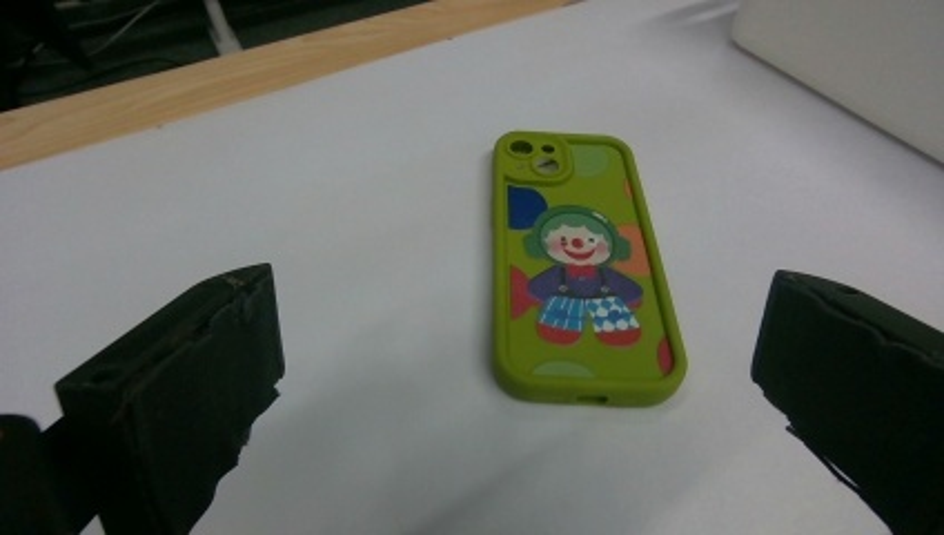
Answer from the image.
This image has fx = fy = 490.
Operator: The lime-green phone case at (588,339) — how wide is it in reality? (Unit: cm)
Robot: 7.4 cm.
